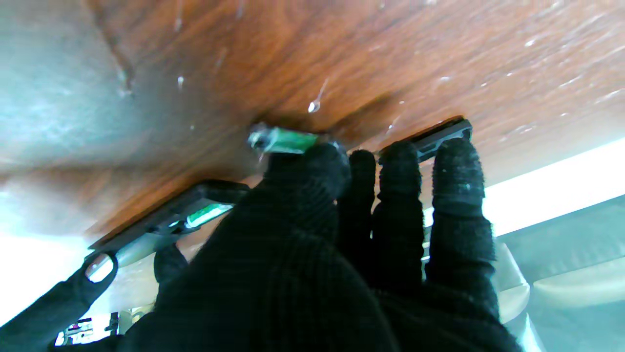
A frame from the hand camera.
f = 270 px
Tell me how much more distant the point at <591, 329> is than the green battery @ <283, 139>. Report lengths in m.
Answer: 0.255
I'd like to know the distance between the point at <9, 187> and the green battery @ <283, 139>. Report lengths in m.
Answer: 0.108
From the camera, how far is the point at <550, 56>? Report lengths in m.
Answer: 0.118
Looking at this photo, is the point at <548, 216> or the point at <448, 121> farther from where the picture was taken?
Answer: point at <548, 216>
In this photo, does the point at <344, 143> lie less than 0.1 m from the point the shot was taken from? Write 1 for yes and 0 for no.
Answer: 0
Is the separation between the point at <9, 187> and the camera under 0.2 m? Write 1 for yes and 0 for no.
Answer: 1
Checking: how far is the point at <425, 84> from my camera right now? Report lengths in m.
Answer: 0.112
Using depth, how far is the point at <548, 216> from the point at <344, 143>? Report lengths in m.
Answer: 0.455
